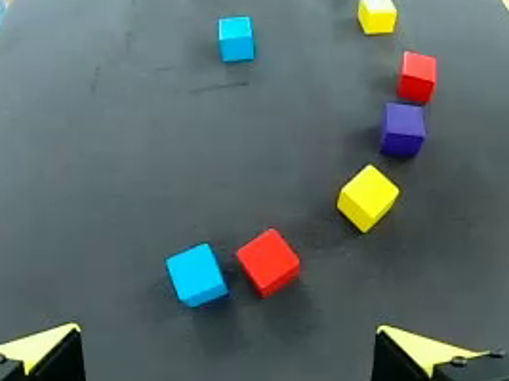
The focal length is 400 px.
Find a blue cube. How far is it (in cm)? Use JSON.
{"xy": [197, 277], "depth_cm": 25.3}
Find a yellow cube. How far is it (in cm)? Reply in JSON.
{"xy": [366, 197], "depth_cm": 26.1}
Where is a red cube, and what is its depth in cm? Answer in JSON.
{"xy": [269, 261], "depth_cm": 25.1}
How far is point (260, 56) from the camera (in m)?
0.376
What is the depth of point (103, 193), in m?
0.326
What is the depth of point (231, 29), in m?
0.356
